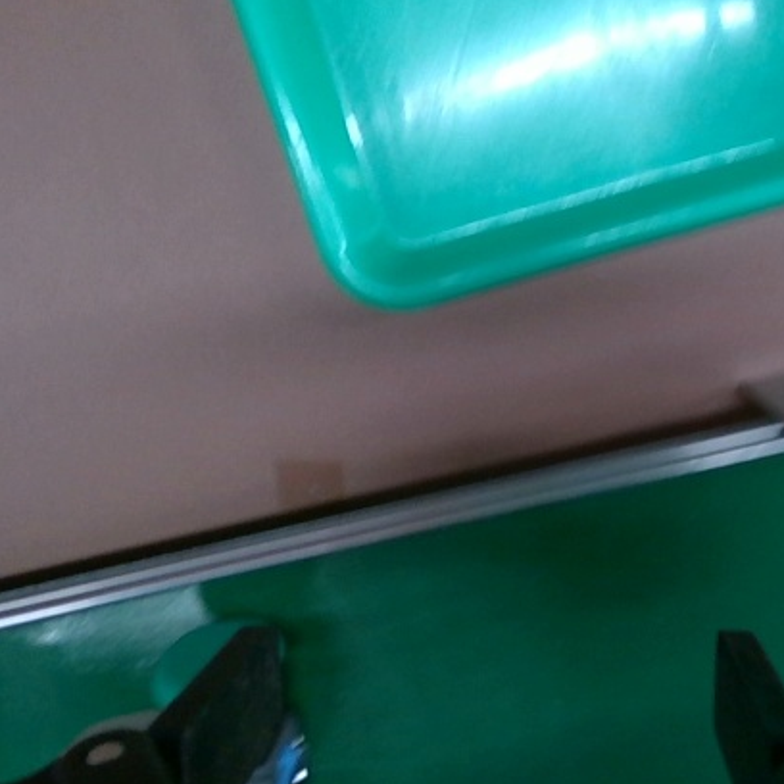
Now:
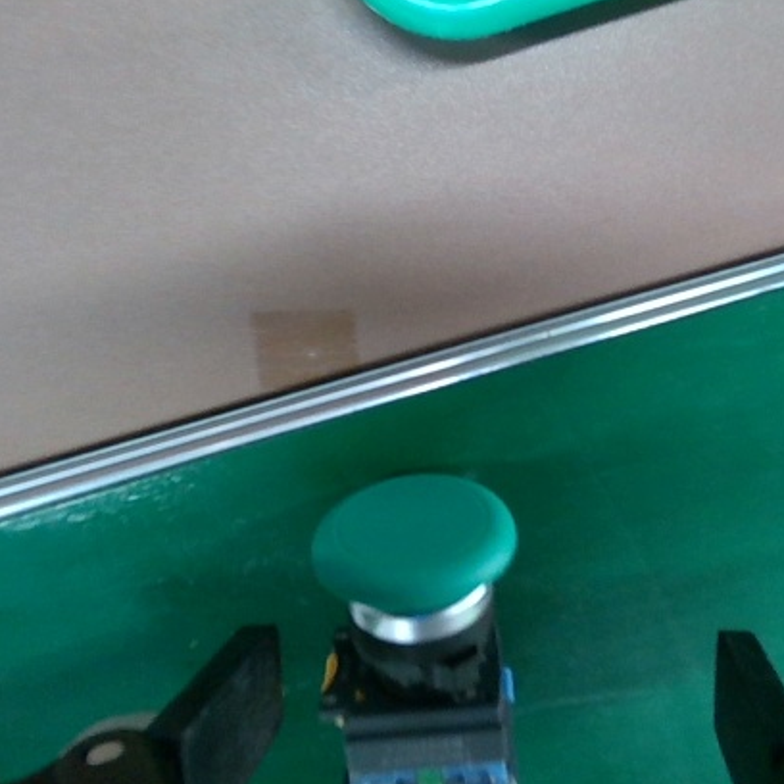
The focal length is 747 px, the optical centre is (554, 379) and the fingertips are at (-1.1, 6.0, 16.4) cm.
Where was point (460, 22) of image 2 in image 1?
[402, 295]
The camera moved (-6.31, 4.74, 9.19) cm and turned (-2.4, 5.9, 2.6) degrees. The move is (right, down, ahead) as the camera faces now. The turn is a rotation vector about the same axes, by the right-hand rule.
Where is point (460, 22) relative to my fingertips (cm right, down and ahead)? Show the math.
In image 1: (402, 295)
Lens distortion: small
Corrected for the turn = (402, 295) rotated by (2.4, -5.9, -2.6) degrees = (314, 269)
Shift in y = 269 - 22 = 247 px
Pixels from centre = 269 - 379 = -110 px
Depth = (focal length * move down - pixels from centre * move ahead) / shift = (747 * 4.74 - (-110) * 9.19) / 247 = (3540.78 - (-1010.9)) / 247 = 4551.68 / 247 = 18.4 cm
Right of the camera = (x - centre x) * depth / focal length = (460 - 554) * 18.4 / 747 = -2.3 cm
Down from the camera = (y - centre y) * depth / focal length = (22 - 379) * 18.4 / 747 = -8.8 cm
Offset = (right, down, depth) - fingertips = (-2.3, -8.8, 18.4) - (-1.1, 6.0, 16.4) = (-1.2, -14.8, 2.0) cm
If I closed now, would that point be between the fingertips? no
